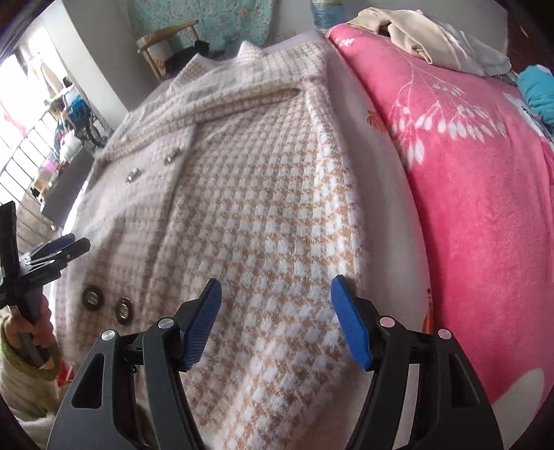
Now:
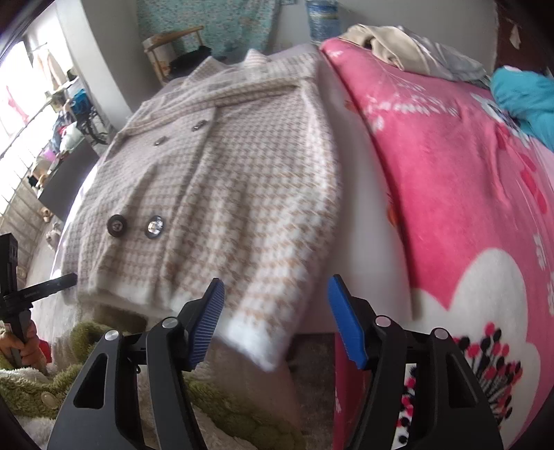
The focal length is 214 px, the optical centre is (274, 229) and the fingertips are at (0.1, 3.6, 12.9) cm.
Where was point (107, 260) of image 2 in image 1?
[85, 334]
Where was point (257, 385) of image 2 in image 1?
out of view
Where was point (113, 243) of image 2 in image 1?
[90, 317]
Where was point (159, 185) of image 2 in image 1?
[125, 251]
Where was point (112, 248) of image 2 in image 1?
[89, 322]
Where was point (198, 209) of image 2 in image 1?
[168, 300]
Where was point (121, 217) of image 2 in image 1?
[95, 288]
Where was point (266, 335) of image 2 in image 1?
out of view
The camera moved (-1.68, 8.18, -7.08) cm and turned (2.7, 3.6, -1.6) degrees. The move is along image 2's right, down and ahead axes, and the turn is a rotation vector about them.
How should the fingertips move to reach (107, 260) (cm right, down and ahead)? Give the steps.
Same point in image 1: (85, 334)
Lens distortion: too large to triangulate
Depth ≈ 18.8 cm
Right of the camera ≈ -19.3 cm
Down from the camera ≈ 3.6 cm
Offset = (right, down, depth) - fingertips = (-19.3, 3.6, 18.8) - (0.1, 3.6, 12.9) = (-19.4, 0.0, 5.9) cm
If I closed now, would that point be between the fingertips? no
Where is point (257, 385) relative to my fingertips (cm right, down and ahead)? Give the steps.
Same point in image 1: out of view, so can't triangulate
Depth ≈ 16.3 cm
Right of the camera ≈ -1.6 cm
Down from the camera ≈ 14.9 cm
Offset = (right, down, depth) - fingertips = (-1.6, 14.9, 16.3) - (0.1, 3.6, 12.9) = (-1.7, 11.3, 3.4) cm
If I closed now, would that point be between the fingertips? no
